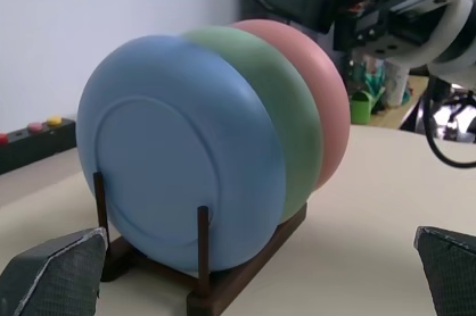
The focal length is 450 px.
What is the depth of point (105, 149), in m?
0.350
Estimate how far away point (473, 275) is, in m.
0.076
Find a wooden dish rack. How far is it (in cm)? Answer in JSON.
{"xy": [237, 271], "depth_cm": 37.4}
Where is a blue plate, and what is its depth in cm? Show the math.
Position in the image: (180, 152)
Opposite edges: (118, 49), (246, 260)
Size in the image = sqrt((246 - 118)^2 + (260 - 49)^2) = 247 px
True size ≈ 17.9 cm
Depth = focal length * true size / size in the image = 450 * 17.9 / 247 = 32.6 cm
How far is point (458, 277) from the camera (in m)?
0.081
